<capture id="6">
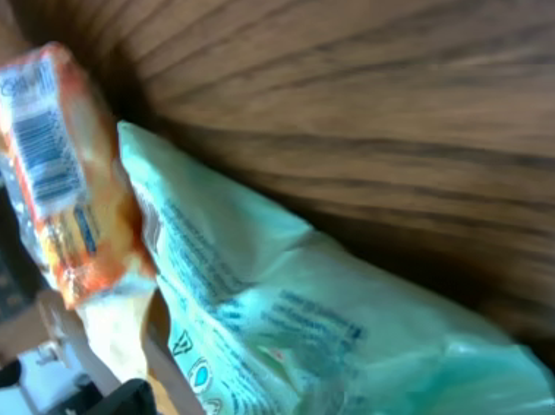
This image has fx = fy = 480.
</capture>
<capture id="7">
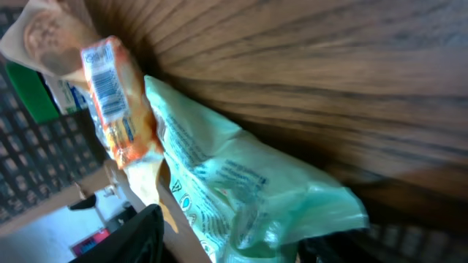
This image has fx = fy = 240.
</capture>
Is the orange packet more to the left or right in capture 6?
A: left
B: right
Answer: A
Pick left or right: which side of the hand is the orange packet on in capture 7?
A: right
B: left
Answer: B
